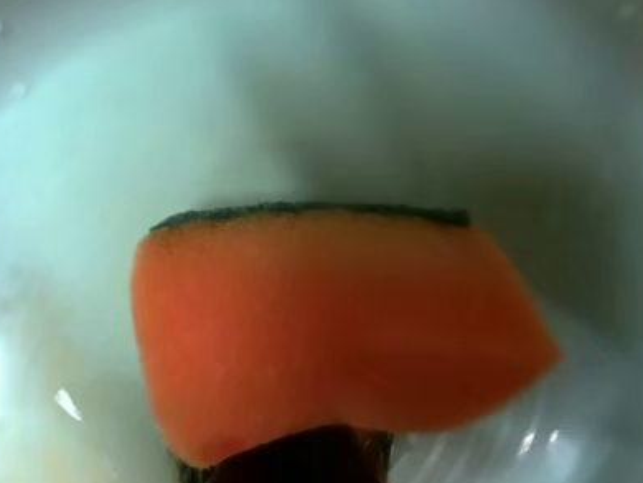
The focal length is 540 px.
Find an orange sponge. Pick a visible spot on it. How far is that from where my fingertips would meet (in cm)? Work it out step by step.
Where the fingertips would meet: pixel (290, 428), depth ≈ 9.5 cm
Orange sponge: pixel (330, 314), depth ≈ 9.5 cm
Ahead = object depth − fingertip depth = 9.5 − 9.5 = 0.0 cm
Right of the fingertips ≈ 0.7 cm
Down from the fingertips ≈ -2.0 cm
Total distance = √(ahead² + right² + down²) = √(0.0² + 0.7² + (-2.0)²) = 2.1 cm
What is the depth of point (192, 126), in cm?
9.4
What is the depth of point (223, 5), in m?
0.087
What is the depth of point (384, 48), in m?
0.094
